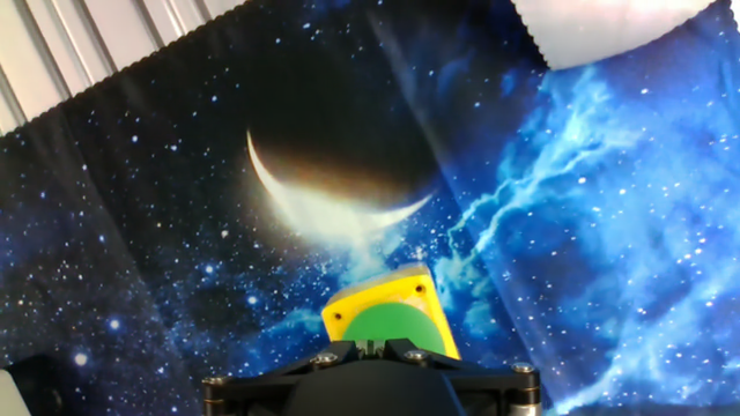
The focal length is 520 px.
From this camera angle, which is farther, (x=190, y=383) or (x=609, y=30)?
(x=190, y=383)

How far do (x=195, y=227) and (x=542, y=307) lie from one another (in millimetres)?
256

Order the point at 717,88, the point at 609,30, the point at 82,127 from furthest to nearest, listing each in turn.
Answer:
the point at 82,127 > the point at 717,88 > the point at 609,30

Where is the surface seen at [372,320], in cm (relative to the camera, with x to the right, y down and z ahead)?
(-0.1, 5.9, 29.4)

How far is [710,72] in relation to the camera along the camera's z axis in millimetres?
357

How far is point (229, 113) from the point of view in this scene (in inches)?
14.90

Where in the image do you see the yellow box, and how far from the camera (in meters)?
(387, 318), 0.292 meters

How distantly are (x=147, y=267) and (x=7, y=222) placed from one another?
0.113 metres

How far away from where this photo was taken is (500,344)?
37.2cm

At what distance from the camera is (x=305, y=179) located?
0.377 meters

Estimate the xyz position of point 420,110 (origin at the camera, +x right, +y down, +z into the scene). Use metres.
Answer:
(0.033, -0.075, 0.370)

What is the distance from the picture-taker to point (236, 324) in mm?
384

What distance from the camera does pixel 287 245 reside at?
380 millimetres

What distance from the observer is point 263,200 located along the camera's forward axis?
0.379m

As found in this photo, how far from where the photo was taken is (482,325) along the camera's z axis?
0.372 meters

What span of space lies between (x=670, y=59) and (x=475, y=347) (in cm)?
24.0

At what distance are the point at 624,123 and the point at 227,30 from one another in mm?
287

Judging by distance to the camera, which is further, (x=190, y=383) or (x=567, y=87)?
(x=190, y=383)
